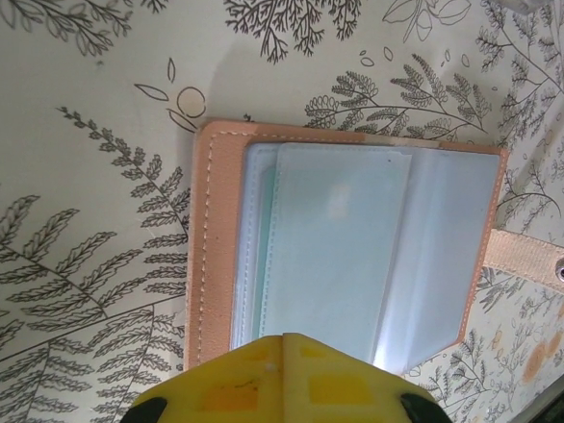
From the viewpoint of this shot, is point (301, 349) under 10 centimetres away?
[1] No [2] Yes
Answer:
2
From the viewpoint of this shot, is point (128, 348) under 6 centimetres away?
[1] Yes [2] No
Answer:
2
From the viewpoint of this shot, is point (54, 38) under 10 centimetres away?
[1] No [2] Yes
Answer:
2
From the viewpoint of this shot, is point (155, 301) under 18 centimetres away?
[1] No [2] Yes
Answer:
2
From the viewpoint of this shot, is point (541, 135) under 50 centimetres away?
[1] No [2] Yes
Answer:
2
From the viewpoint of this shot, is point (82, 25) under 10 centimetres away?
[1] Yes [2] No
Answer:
1
